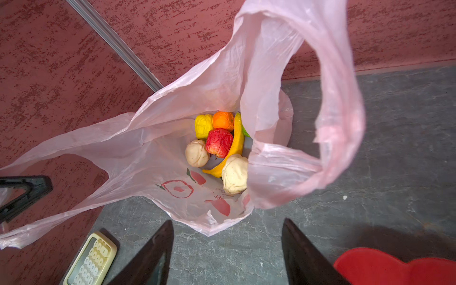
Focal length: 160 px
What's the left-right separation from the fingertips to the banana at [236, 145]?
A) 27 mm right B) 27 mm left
A
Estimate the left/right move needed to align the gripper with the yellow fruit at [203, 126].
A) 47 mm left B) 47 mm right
A
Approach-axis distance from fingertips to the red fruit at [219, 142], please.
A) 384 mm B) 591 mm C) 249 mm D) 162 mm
C
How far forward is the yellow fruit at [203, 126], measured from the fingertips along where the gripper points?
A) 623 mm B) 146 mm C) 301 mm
C
